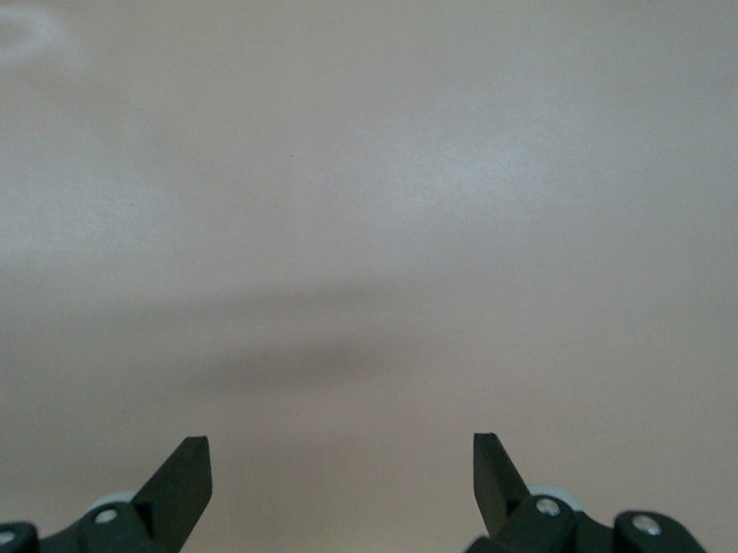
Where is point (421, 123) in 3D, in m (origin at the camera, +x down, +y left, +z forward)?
(-0.202, -0.065, 0.583)

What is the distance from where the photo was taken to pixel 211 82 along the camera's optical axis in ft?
1.947

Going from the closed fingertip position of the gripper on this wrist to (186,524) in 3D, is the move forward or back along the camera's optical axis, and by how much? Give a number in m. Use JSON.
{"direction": "back", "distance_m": 0.036}

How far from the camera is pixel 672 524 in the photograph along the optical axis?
0.096 m

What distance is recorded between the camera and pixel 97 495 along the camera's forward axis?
26.72 inches

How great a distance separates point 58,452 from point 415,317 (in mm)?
584

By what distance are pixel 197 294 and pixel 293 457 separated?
276mm

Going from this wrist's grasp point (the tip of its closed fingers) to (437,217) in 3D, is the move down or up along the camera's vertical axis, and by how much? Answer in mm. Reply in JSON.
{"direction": "up", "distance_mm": 142}

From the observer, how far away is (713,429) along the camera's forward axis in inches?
23.98

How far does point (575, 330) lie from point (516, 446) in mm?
186

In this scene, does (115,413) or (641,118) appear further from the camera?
(115,413)

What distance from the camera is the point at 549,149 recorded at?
576 mm

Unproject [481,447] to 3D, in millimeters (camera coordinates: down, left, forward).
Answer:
(54, -35, 143)

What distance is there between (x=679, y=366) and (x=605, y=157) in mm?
302

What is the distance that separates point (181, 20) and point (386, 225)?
384 mm

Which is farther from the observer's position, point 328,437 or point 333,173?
point 328,437

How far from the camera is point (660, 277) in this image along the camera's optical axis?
586 millimetres

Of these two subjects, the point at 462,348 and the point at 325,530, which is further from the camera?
the point at 325,530

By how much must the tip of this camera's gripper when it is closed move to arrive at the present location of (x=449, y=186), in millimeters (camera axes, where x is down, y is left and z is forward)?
(-182, -113, 427)

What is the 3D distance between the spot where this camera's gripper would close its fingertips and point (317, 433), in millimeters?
516

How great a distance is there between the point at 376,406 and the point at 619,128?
0.492 m

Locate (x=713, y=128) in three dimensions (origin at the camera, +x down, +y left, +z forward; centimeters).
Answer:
(-19.0, -43.2, 55.9)

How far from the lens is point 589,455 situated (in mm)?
625

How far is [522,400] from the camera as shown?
62.2 cm

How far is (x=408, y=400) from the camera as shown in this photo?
24.93 inches
